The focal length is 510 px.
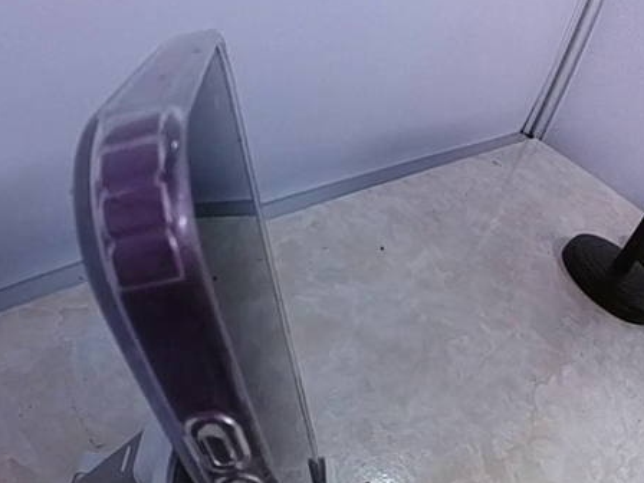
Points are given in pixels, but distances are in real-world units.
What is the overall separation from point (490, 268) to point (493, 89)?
0.996 feet

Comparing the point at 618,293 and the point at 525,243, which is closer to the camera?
the point at 618,293

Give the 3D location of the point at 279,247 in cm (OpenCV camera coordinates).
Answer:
(-2.8, 0.4, 33.5)

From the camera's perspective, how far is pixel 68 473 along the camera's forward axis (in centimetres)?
17.6

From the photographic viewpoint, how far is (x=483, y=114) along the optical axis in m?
0.616

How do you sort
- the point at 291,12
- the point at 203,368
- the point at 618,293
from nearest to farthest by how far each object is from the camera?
the point at 203,368 < the point at 291,12 < the point at 618,293

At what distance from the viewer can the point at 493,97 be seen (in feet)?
1.988

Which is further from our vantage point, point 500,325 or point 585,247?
point 585,247

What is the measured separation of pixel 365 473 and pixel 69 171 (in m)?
0.221

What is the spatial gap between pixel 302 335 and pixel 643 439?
243 millimetres

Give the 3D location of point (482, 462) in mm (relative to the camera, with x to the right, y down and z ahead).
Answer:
(85, 114, 239)

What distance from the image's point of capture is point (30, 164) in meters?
0.234

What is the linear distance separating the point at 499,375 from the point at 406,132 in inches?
11.10

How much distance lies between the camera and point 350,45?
36.3 cm

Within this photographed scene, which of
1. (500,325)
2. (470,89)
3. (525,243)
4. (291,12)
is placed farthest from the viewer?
(470,89)

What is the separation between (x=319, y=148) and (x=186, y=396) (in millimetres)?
373

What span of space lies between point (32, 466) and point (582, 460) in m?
0.288

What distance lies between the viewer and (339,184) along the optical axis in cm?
43.6

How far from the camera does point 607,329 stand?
1.206 ft

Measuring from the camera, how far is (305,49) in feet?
1.096

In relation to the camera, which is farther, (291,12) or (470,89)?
(470,89)

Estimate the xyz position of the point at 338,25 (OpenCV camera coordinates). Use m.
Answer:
(0.013, -0.154, 0.341)

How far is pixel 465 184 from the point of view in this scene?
500 millimetres
